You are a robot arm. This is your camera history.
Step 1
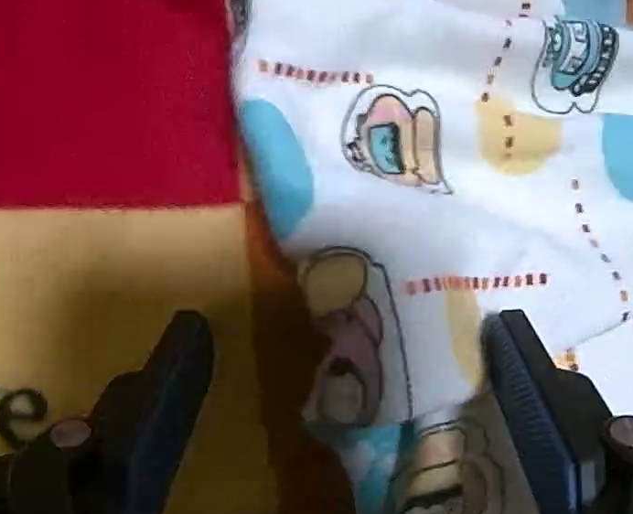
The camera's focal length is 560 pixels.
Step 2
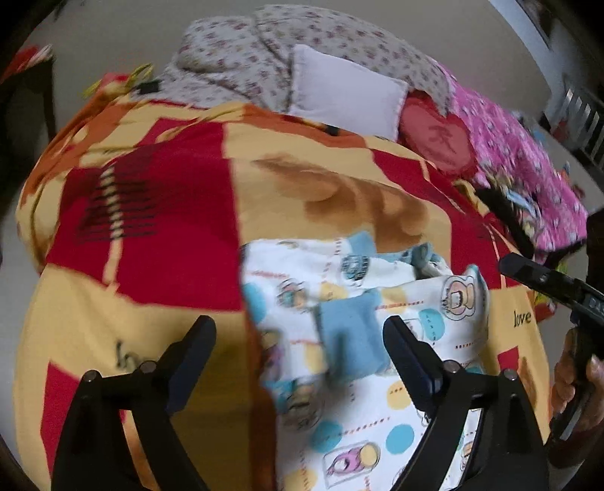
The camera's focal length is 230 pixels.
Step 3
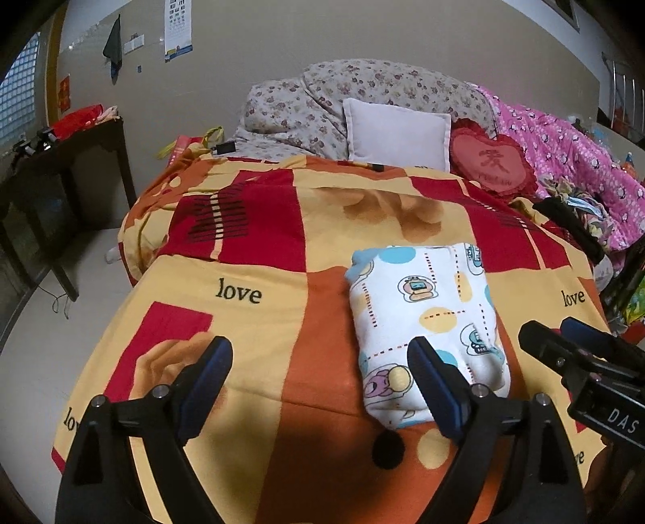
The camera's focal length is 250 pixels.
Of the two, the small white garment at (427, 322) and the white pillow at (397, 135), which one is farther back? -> The white pillow.
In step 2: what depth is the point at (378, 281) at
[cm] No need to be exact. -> 20 cm.
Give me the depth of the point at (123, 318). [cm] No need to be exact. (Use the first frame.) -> 13 cm.
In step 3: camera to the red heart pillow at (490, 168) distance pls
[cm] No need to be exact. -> 69 cm.
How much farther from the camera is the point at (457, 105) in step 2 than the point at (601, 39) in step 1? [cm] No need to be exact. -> 54 cm.
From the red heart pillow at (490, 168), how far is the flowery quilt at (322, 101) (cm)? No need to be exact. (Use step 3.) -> 66 cm.
